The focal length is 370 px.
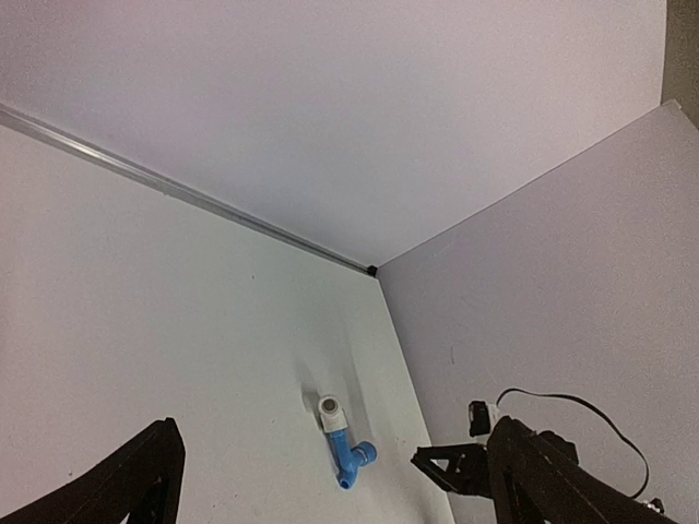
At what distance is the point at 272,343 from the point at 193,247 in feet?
0.602

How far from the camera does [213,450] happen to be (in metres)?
0.367

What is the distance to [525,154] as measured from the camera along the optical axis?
2.427 feet

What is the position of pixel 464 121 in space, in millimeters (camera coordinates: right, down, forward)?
(223, -240, 614)

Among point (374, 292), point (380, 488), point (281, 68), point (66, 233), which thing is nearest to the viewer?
point (66, 233)

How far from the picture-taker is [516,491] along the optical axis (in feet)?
0.255

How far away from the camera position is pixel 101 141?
17.07 inches

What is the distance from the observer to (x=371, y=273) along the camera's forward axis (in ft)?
3.323

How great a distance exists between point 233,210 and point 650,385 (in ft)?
3.036

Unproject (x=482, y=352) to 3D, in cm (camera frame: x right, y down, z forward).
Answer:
(33.6, 22.9, 81.8)

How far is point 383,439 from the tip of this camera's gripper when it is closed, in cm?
63.7

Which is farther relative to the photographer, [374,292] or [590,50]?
[374,292]

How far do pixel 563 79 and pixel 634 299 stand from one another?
1.614 ft

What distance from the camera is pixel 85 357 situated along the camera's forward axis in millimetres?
301

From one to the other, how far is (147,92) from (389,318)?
746mm

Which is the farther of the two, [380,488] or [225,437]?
[380,488]

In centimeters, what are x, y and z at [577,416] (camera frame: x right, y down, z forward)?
(52.0, 35.3, 65.0)

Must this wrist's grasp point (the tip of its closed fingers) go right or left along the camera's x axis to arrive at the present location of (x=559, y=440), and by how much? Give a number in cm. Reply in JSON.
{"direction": "right", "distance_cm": 31.7}

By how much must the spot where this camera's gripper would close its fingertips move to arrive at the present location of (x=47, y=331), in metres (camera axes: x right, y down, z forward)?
(-0.283, 0.021, 0.184)

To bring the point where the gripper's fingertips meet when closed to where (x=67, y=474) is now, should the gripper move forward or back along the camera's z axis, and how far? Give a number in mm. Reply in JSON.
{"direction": "forward", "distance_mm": 132}

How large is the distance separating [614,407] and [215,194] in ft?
2.989

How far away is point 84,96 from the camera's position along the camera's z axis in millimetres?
369

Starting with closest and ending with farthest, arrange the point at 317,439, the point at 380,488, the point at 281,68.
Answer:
the point at 281,68 < the point at 317,439 < the point at 380,488

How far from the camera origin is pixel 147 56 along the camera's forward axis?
0.363m

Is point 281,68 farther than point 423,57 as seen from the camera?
No

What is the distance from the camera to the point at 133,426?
0.307 metres

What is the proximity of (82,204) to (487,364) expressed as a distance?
0.847 m
